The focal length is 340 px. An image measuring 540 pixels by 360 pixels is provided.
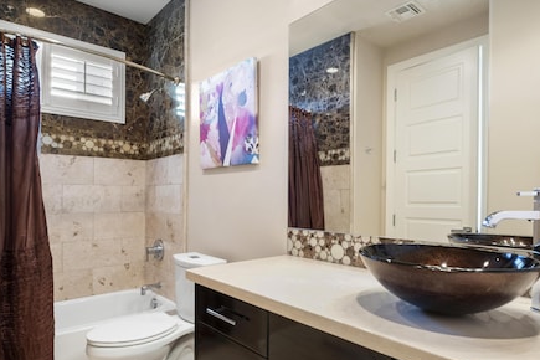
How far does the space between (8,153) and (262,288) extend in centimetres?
176

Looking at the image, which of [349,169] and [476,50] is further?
[349,169]

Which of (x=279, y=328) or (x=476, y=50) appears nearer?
(x=279, y=328)

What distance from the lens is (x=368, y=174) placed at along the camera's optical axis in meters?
1.43

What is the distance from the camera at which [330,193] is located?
1.56 metres

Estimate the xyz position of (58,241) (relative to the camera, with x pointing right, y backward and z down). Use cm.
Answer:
(-163, -247, 48)

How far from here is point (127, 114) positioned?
9.55 ft

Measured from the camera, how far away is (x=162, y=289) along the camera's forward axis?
259cm

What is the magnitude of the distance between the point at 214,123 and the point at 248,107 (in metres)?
0.33

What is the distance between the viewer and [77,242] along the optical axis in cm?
255

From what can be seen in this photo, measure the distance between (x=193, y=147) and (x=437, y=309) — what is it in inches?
75.6

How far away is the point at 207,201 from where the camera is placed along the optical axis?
2211mm

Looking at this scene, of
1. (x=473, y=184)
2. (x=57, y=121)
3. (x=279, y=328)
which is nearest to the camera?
(x=279, y=328)

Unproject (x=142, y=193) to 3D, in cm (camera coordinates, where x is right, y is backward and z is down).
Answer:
(-116, -295, 12)

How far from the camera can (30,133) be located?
6.26ft

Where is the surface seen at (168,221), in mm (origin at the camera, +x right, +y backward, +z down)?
(-809, -2586, 333)

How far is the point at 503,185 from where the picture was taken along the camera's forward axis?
109cm

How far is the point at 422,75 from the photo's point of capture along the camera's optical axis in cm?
131

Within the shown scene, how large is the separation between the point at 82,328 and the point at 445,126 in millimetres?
2303

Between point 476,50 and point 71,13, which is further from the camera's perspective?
point 71,13

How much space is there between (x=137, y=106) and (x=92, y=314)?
1782mm

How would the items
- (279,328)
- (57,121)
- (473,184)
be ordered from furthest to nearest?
1. (57,121)
2. (473,184)
3. (279,328)

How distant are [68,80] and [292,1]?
188 centimetres
